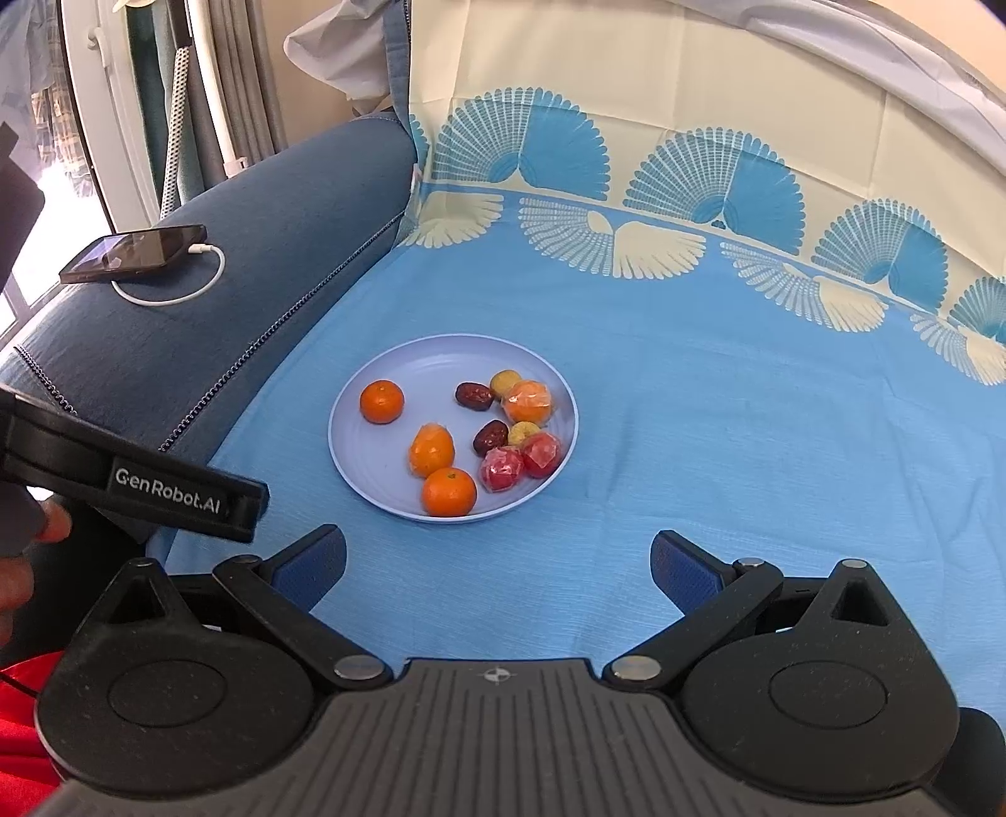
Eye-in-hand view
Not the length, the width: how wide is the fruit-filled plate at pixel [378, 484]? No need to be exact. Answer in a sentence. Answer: The true width of the fruit-filled plate at pixel [378, 484] is 8 inches.
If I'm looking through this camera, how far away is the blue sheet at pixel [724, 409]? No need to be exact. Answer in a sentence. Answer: The z-distance from the camera to the blue sheet at pixel [724, 409] is 16 inches.
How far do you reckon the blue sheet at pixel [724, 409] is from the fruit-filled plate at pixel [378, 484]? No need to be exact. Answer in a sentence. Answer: The distance of the blue sheet at pixel [724, 409] from the fruit-filled plate at pixel [378, 484] is about 12 inches.
